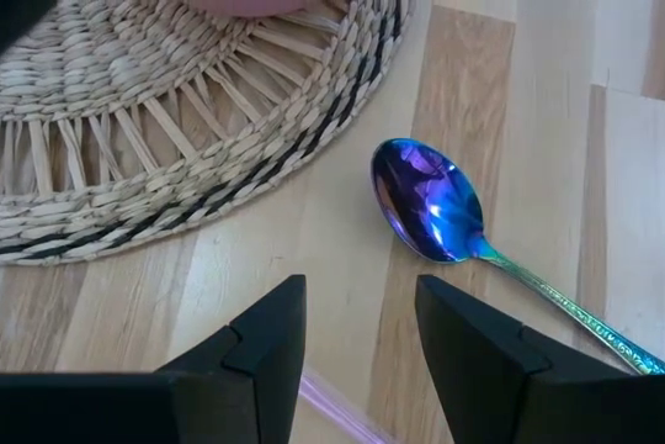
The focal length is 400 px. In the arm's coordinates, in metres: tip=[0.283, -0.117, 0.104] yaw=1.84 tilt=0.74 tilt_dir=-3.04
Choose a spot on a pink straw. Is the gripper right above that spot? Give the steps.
Pink straw: pixel (315, 392)
Going straight down, the gripper lands at: (328, 327)
Offset right in the image ≈ -0.004 m
Offset up in the image ≈ -0.026 m
Image right, in the arm's axes = (cos(yaw), sin(yaw)) = (cos(1.84), sin(1.84)) = (-0.266, 0.964)
Image up, in the arm's axes = (-sin(yaw), cos(yaw)) = (-0.964, -0.266)
Move = offset right × image right + offset up × image up = -0.004 × (-0.266, 0.964) + (-0.026) × (-0.964, -0.266) = (0.026, 0.003) m
Target = tip + move = (0.283, -0.117) + (0.026, 0.003) = (0.309, -0.114) m
Distance to move = √(0.026² + 0.003²) = 0.026 m
Lined up (within 0.02 m)? 0.026 ≥ 0.02, so no
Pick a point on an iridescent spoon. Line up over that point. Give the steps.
Iridescent spoon: pixel (430, 205)
Going straight down, the gripper lands at: (328, 327)
Offset right in the image ≈ 0.038 m
Offset up in the image ≈ 0.045 m
Image right, in the arm's axes = (cos(yaw), sin(yaw)) = (cos(1.84), sin(1.84)) = (-0.266, 0.964)
Image up, in the arm's axes = (-sin(yaw), cos(yaw)) = (-0.964, -0.266)
Move = offset right × image right + offset up × image up = 0.038 × (-0.266, 0.964) + 0.045 × (-0.964, -0.266) = (-0.053, 0.025) m
Target = tip + move = (0.283, -0.117) + (-0.053, 0.025) = (0.230, -0.092) m
Distance to move = √((-0.053)² + 0.025²) = 0.059 m
Lined up to begin with (within 0.02 m)? 0.059 ≥ 0.02, so no
